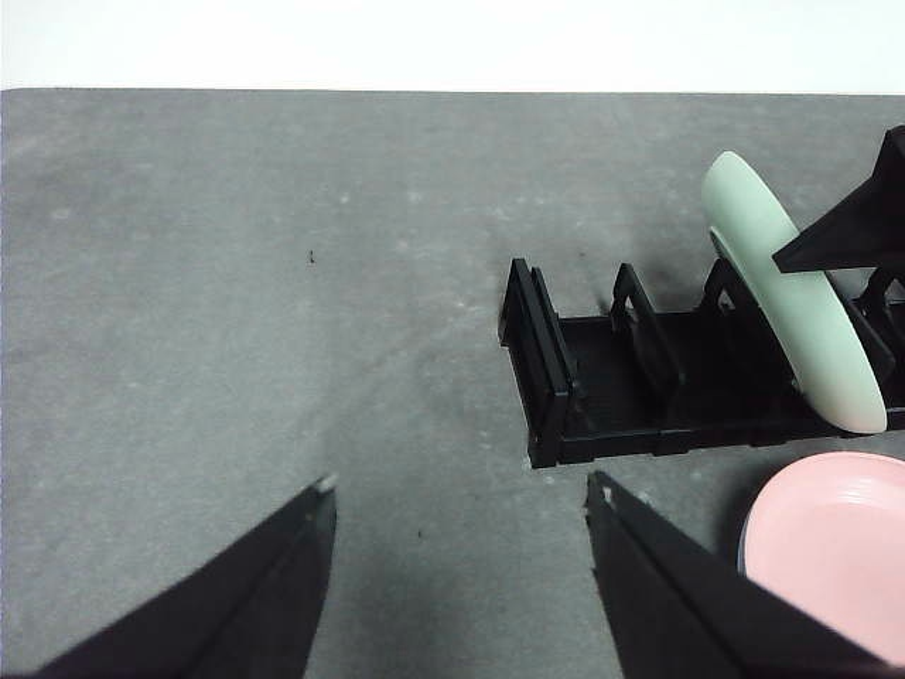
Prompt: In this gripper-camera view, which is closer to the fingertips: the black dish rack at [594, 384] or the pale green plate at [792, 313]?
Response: pale green plate

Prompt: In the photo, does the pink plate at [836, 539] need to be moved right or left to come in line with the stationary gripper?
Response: left

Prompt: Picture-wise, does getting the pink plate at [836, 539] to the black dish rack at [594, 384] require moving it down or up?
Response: up

